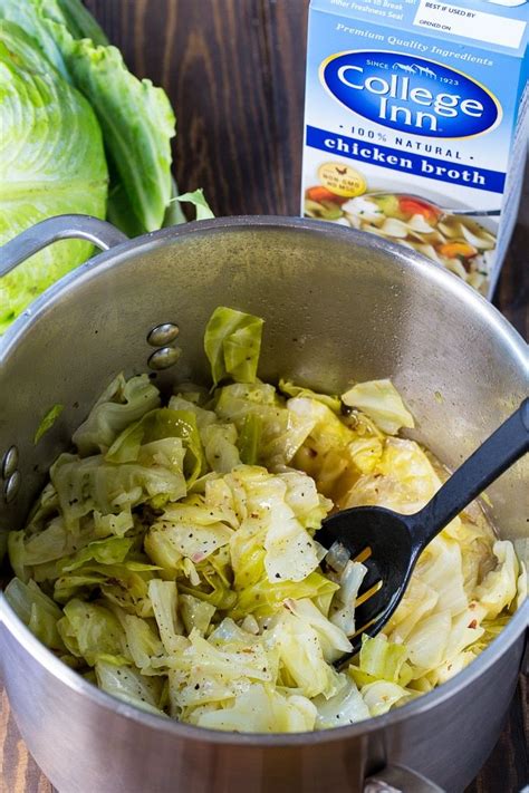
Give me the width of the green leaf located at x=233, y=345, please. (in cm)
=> 3.5 centimetres or so.
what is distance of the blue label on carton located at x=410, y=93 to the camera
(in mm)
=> It's about 844 millimetres away.
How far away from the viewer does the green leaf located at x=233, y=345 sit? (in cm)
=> The green leaf located at x=233, y=345 sits about 83.0 centimetres away.
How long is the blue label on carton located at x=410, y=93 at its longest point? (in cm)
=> close to 8.9 centimetres
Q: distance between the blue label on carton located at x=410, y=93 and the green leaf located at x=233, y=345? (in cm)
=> ~14.9 centimetres
